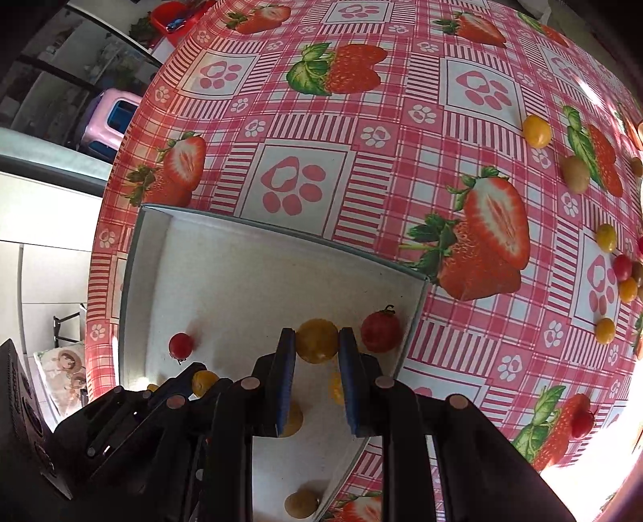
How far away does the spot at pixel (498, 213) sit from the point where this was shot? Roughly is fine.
About 5 inches from the camera.

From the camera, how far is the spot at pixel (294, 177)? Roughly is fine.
The depth is 6 inches.

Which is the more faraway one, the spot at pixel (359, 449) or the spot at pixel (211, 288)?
the spot at pixel (211, 288)

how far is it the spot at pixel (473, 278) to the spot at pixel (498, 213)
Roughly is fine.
Around 2 inches.

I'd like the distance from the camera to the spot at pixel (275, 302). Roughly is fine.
I'd estimate 6 inches.

